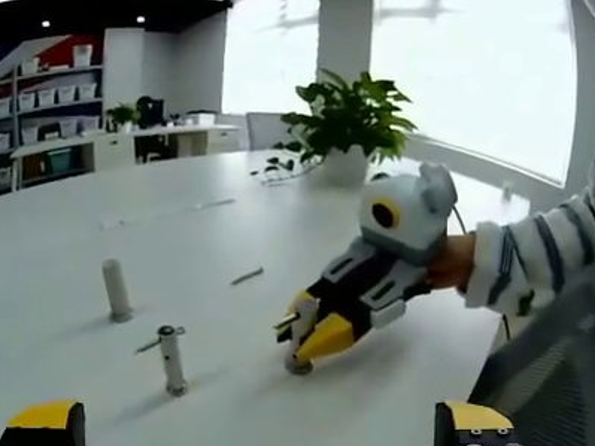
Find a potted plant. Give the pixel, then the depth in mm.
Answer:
(345, 129), 900 mm

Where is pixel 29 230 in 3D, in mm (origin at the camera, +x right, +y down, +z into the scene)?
(-526, -7, 462)

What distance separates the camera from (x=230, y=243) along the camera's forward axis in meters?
0.48

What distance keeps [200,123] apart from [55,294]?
12.147 feet

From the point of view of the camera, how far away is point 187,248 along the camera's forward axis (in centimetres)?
45.5

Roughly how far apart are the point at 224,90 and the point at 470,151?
129.88 inches

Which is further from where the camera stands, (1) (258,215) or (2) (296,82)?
(2) (296,82)

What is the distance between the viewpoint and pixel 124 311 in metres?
0.28

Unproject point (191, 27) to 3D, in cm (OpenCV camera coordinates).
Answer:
(-159.2, -333.7, 434.2)

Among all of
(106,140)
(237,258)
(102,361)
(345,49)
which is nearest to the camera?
(102,361)

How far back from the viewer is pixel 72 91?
11.834 feet

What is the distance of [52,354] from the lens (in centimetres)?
21.3

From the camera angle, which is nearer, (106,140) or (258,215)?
(258,215)

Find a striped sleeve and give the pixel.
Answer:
[565,240]

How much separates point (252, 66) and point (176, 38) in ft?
7.37

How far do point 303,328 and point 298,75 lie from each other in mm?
3421

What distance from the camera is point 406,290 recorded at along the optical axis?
0.829 ft

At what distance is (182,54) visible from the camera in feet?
15.14

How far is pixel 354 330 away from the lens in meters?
0.24
